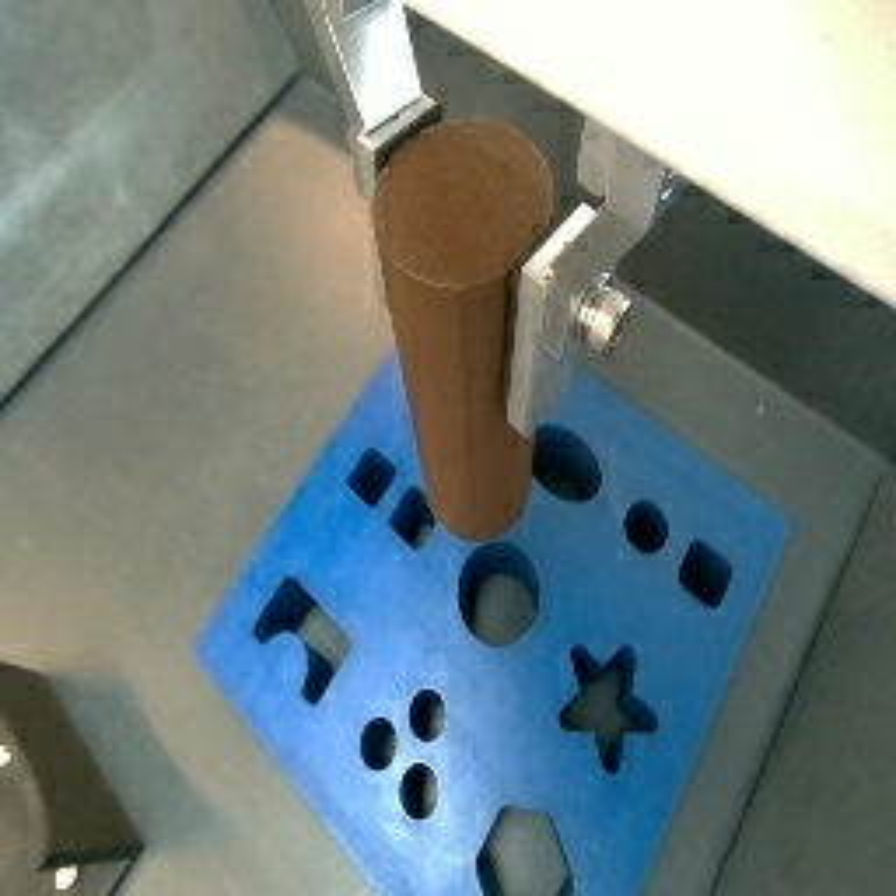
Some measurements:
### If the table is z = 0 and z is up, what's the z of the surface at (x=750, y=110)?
The surface at (x=750, y=110) is 28.4 centimeters above the table.

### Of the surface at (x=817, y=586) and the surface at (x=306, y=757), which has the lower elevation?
The one that's lower is the surface at (x=817, y=586).

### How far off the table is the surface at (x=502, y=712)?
Relative to the table, the height of the surface at (x=502, y=712) is 4.9 centimeters.

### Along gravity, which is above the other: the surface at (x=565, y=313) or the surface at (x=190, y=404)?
The one that's higher is the surface at (x=565, y=313).

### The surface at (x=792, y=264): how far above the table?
The surface at (x=792, y=264) is 7.7 centimeters above the table.

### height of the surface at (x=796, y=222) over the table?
The surface at (x=796, y=222) is 27.7 centimeters above the table.

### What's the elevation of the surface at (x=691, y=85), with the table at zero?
Relative to the table, the height of the surface at (x=691, y=85) is 28.3 centimeters.

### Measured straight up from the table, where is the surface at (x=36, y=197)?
Measured up from the table, the surface at (x=36, y=197) is at 6.1 centimeters.

